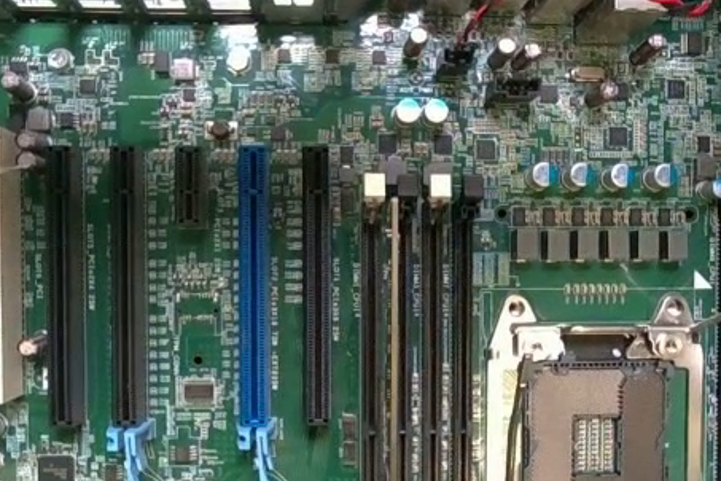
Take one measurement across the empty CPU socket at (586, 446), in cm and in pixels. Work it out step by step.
Physical span ≈ 4.8 cm
Edges: (529, 445), (664, 448)
Apparent span = √((664 − 529)² + (448 − 445)²) = 135 px
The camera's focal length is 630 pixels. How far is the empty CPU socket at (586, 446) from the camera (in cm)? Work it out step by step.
Distance = focal length × physical span ÷ apparent span = 630 × 4.8 ÷ 135 = 22.4 cm
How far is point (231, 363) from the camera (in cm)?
21.1
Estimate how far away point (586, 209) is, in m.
0.215
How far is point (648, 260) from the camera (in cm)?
21.2
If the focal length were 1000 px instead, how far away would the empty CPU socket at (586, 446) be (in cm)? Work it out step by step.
Distance = focal length × physical span ÷ apparent span = 1000 × 4.8 ÷ 135 = 35.6 cm
